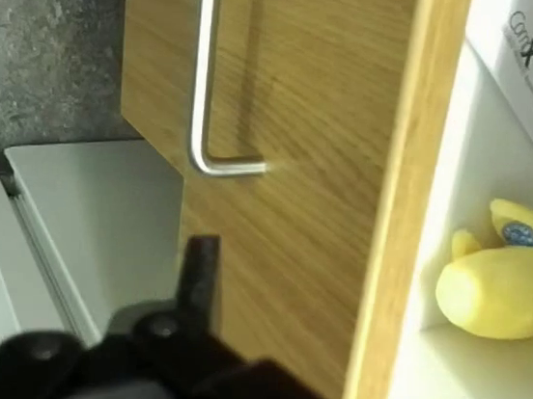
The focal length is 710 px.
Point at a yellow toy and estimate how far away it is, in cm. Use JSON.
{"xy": [500, 279], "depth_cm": 36.6}
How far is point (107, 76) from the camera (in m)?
1.016
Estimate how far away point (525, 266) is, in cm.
36.8
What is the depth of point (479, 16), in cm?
34.5
